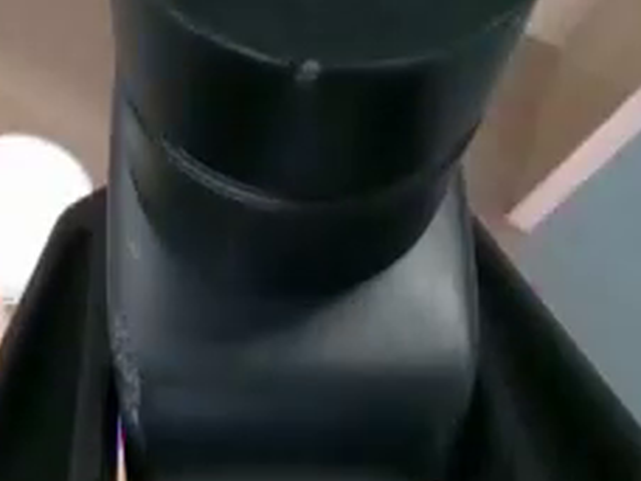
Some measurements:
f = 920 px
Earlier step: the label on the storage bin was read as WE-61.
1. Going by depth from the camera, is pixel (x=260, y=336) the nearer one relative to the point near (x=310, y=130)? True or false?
false
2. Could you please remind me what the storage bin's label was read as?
The storage bin's label was read as WE-61.
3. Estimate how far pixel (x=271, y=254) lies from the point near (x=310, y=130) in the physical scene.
0.018 meters
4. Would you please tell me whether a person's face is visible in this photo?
No, there is no face.
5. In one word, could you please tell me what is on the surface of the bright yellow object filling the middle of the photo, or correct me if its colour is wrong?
Black
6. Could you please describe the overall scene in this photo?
A large, smooth, dark object with a rounded upper part fills the middle of the view, with dark angled shapes on either side of it. Behind it is a blurry brownish background, with a bright white rounded shape on the left. On the right there is a grey-blue area with a pale pinkish edge.
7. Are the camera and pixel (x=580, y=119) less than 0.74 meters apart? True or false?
true
